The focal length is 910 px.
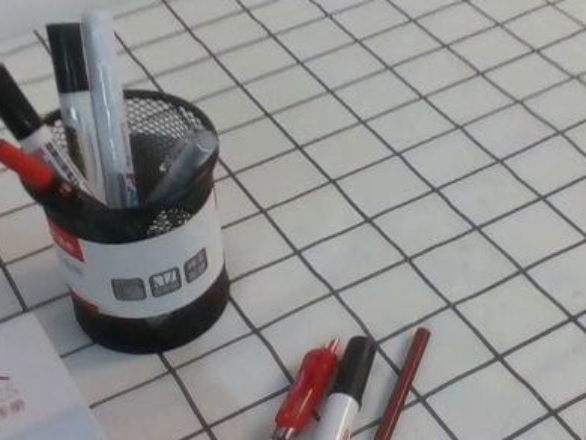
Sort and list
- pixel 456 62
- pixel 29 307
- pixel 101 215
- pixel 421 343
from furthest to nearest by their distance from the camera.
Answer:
pixel 456 62 > pixel 29 307 > pixel 421 343 > pixel 101 215

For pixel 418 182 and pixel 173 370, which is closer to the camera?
pixel 173 370

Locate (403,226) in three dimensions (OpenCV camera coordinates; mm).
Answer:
(63, 3, 519)

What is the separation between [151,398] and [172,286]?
0.057 meters

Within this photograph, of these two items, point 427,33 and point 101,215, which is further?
point 427,33

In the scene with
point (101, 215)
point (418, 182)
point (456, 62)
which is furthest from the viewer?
point (456, 62)

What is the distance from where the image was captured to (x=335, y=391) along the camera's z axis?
422 mm

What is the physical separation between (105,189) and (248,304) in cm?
9.7

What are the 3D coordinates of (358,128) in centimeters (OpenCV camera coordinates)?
(4.2, -5.9, 58.7)

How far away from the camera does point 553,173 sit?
547 millimetres

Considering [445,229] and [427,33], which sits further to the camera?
[427,33]

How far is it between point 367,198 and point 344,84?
115 millimetres

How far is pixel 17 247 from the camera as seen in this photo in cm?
52.3

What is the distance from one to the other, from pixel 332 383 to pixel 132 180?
140 millimetres

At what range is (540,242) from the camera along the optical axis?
0.505 m

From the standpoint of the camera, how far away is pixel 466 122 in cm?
58.6

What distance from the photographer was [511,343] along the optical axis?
1.489 ft

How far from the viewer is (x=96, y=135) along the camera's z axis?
437 mm

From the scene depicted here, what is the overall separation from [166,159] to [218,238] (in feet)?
0.159

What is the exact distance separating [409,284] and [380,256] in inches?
1.04

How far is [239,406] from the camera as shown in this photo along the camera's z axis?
434 millimetres

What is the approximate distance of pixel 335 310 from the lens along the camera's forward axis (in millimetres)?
476

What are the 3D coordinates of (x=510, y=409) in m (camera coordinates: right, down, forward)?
(0.103, 0.090, 0.425)
